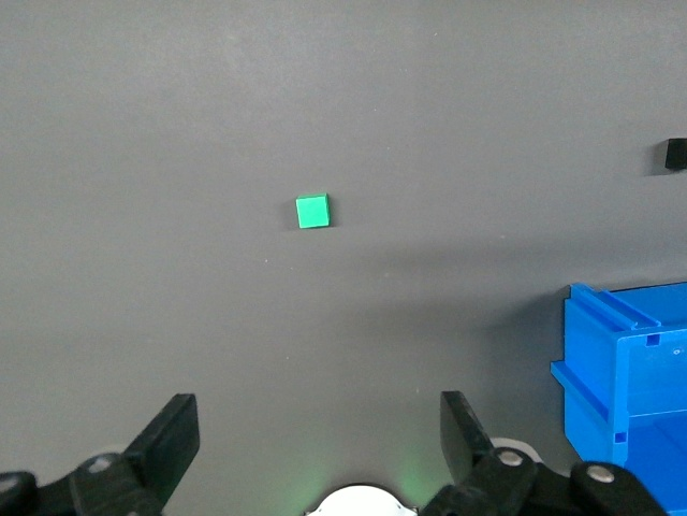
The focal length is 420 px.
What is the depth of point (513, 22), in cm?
46.7
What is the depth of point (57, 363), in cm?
60.1
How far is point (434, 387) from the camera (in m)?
0.606
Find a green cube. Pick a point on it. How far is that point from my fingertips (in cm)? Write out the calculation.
Where the fingertips would meet: pixel (320, 420), depth ≈ 16.4 cm
Green cube: pixel (311, 206), depth ≈ 51.6 cm
Forward = object depth − fingertip depth = 51.6 − 16.4 = 35.2 cm
Right of the fingertips ≈ -3.3 cm
Down from the fingertips ≈ -13.1 cm
Total distance = √(forward² + right² + down²) = √(35.2² + (-3.3)² + (-13.1)²) = 37.7 cm
